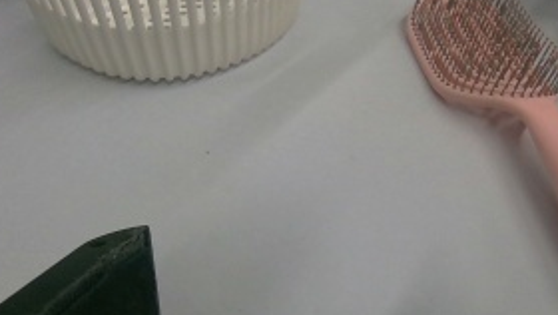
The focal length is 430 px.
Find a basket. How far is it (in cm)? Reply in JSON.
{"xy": [158, 22], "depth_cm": 19.2}
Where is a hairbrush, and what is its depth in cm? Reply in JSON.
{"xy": [527, 104], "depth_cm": 21.2}
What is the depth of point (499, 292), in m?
0.171
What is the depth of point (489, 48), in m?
0.258
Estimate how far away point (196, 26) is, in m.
0.200
